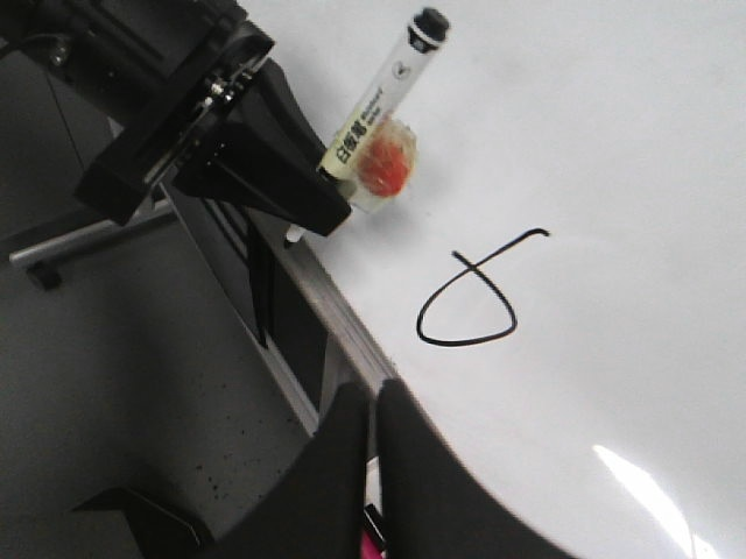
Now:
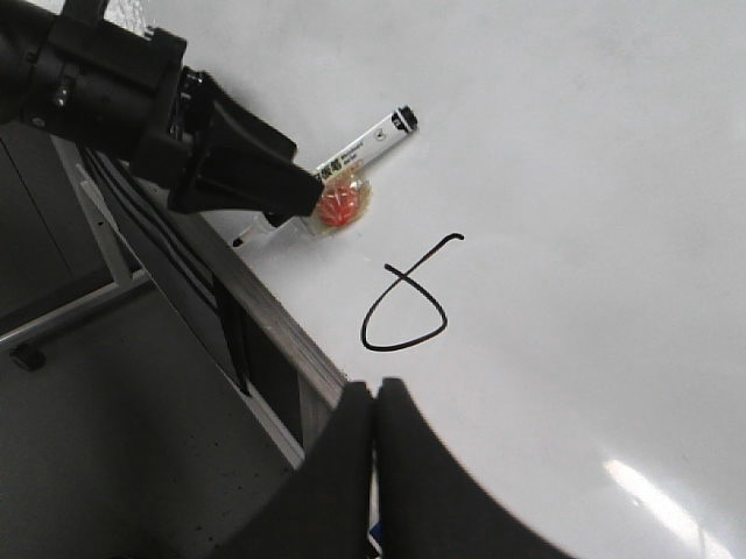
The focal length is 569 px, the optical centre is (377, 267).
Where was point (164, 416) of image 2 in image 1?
[175, 351]
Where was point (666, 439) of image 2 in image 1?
out of view
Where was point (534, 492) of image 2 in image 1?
[595, 525]
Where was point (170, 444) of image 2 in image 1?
[178, 379]
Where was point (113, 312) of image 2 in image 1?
[133, 241]
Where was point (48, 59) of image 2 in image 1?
moved
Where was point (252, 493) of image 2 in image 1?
[254, 438]
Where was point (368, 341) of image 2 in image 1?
[424, 332]
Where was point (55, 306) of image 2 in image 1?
[75, 228]
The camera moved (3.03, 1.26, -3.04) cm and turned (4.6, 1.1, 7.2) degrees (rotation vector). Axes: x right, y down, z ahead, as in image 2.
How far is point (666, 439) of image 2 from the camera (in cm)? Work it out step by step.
Same point in image 1: out of view, so can't triangulate
Estimated depth ~ 25.4 cm
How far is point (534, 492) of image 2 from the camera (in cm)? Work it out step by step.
Same point in image 1: (595, 525)
Lens distortion: small
Without the rotation = (595, 525) rotated by (-4.6, -1.1, -7.2) degrees = (625, 550)
Shift in x = 625 - 534 = 91 px
Pixels from centre = 625 - 377 = 248 px
Depth = (focal length * move right - pixels from centre * move ahead) / shift = (569 * 3.03 - 248 * (-3.04)) / 91 = (1724.07 - (-753.92)) / 91 = 2477.99 / 91 = 27.2 cm
